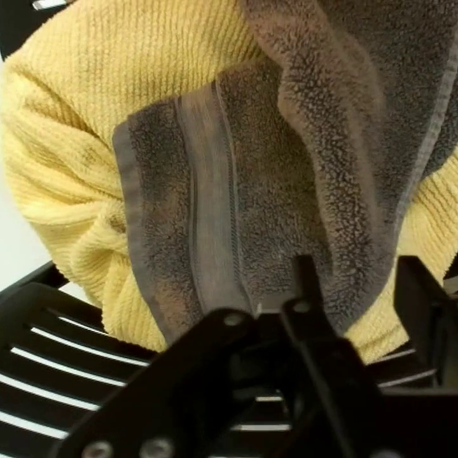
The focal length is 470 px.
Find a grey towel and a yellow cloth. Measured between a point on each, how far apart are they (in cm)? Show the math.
Grey towel: pixel (275, 163), depth ≈ 33.2 cm
Yellow cloth: pixel (123, 53), depth ≈ 36.6 cm
Gap in the image plane ≈ 15.0 cm
Depth gap = 36.6 − 33.2 = 3.4 cm
Straight-line distance = √(gap in the image plane² + depth gap²) = √(15.0² + 3.4²) = 15.4 cm
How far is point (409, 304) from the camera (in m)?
0.155
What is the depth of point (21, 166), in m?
0.396
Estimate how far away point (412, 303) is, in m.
0.151
